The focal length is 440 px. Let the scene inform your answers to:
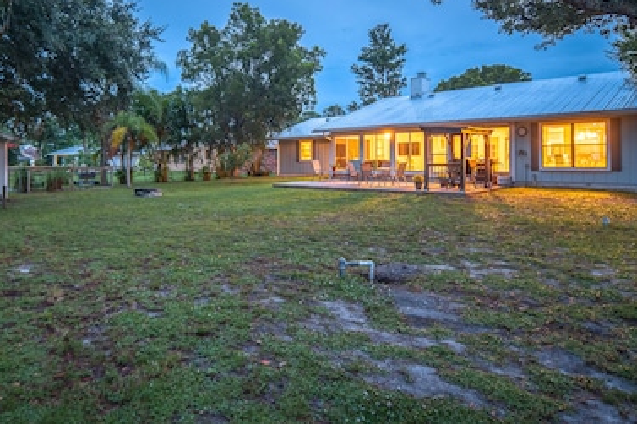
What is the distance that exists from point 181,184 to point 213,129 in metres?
4.08

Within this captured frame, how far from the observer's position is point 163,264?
5.59 meters

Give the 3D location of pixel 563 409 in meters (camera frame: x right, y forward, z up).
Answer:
(1.31, 2.87, -1.07)

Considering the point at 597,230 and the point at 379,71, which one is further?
the point at 379,71

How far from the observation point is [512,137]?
1833 cm

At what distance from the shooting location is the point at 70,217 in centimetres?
991

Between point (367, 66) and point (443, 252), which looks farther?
point (367, 66)

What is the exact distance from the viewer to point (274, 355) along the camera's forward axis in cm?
324

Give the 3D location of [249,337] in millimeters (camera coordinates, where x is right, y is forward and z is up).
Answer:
(-568, 3511, -953)

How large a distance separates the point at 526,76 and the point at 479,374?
45.4 m

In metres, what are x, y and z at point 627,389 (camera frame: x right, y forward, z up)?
(1.83, 3.19, -1.04)

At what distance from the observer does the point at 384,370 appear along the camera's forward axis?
3149 millimetres

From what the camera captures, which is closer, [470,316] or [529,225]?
[470,316]

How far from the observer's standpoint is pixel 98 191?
17571mm

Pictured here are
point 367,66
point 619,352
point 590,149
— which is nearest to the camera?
point 619,352

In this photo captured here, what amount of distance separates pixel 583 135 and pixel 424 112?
240 inches

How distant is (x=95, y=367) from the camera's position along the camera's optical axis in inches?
113

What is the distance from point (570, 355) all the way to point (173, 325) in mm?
2960

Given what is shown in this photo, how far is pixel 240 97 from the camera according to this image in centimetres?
2296

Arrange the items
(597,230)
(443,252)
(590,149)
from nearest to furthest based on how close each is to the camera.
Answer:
(443,252)
(597,230)
(590,149)

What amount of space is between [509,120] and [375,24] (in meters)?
33.8

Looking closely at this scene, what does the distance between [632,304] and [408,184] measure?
1329 centimetres

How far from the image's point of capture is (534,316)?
4.34 metres
